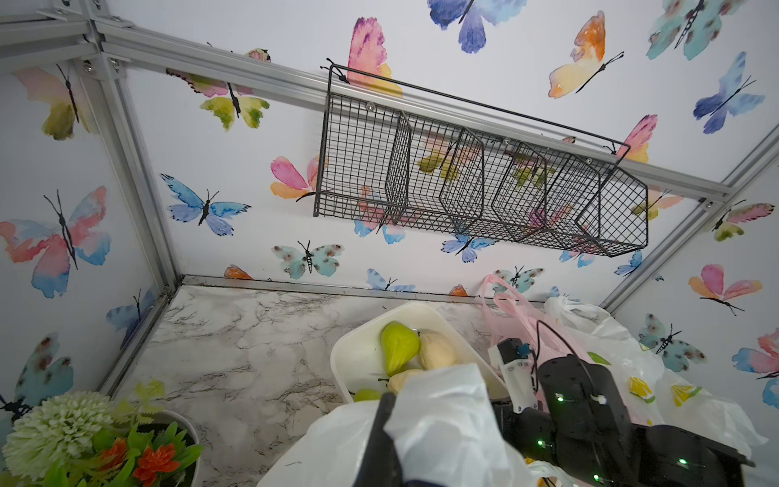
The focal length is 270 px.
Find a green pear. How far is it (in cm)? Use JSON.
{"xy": [399, 337], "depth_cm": 50.4}
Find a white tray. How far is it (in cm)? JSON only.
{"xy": [355, 356], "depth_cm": 51.8}
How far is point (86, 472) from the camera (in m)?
0.225
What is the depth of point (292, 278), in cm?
63.1
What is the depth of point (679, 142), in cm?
55.1
